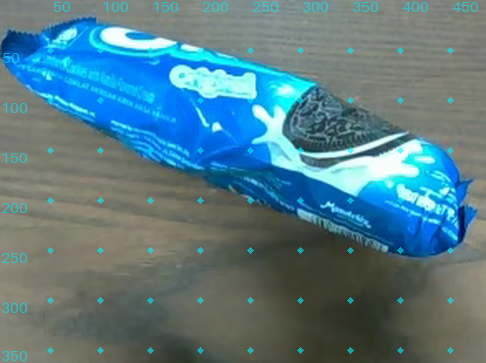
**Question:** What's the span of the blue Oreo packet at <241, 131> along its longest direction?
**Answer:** About 18.4 cm

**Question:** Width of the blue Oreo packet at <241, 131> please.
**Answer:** About 4.6 cm

